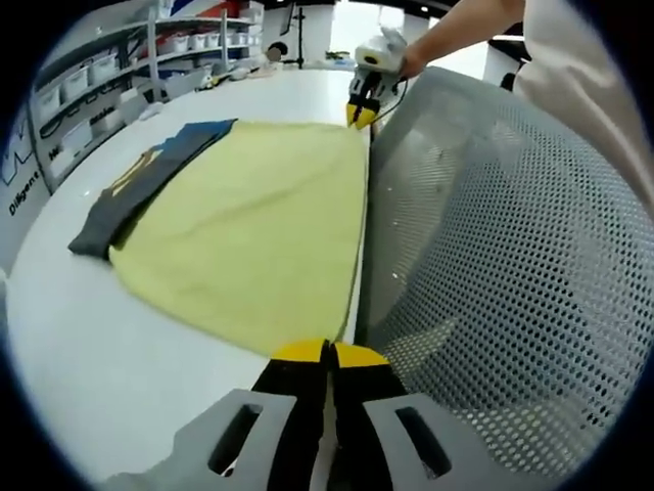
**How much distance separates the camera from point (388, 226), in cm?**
It's about 18 centimetres away.

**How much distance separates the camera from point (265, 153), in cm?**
It's about 27 centimetres away.

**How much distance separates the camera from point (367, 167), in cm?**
It's about 26 centimetres away.

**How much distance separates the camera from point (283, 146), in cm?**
It's about 28 centimetres away.

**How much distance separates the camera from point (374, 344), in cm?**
It's about 13 centimetres away.

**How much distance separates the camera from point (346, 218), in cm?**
It's about 19 centimetres away.

